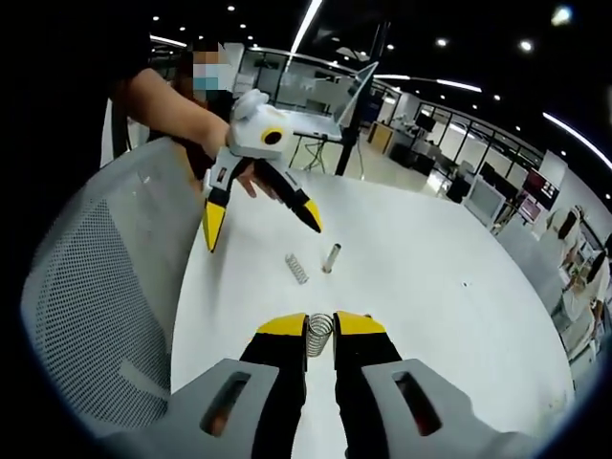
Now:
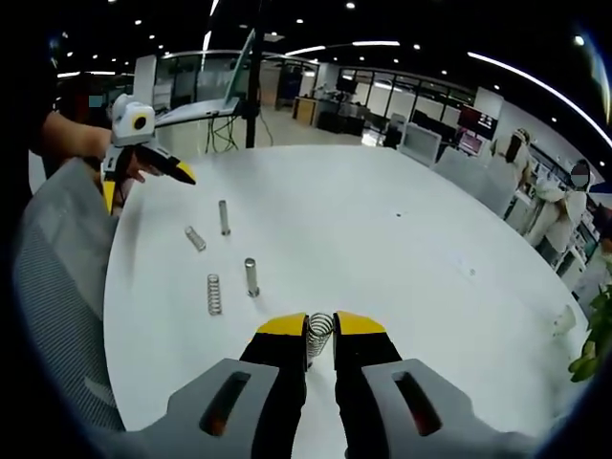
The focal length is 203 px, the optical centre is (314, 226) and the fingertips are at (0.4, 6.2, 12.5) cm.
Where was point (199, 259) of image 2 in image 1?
[297, 292]
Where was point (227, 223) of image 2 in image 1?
[330, 263]
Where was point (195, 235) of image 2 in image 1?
[297, 266]
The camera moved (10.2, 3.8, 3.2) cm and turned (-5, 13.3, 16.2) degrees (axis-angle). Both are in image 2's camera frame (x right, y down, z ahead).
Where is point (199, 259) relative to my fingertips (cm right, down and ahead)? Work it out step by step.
Same point in image 1: (297, 292)
Lens distortion: too large to triangulate
Depth ≈ 25.4 cm
Right of the camera ≈ -16.5 cm
Down from the camera ≈ 4.8 cm
Offset = (right, down, depth) − fingertips = (-16.5, 4.8, 25.4) − (0.4, 6.2, 12.5) = (-16.9, -1.4, 12.9) cm
Between the fingers? no
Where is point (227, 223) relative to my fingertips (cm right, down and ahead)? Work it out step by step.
Same point in image 1: (330, 263)
Lens distortion: too large to triangulate
Depth ≈ 29.2 cm
Right of the camera ≈ -13.5 cm
Down from the camera ≈ -0.4 cm
Offset = (right, down, depth) − fingertips = (-13.5, -0.4, 29.2) − (0.4, 6.2, 12.5) = (-13.9, -6.6, 16.7) cm
Between the fingers? no
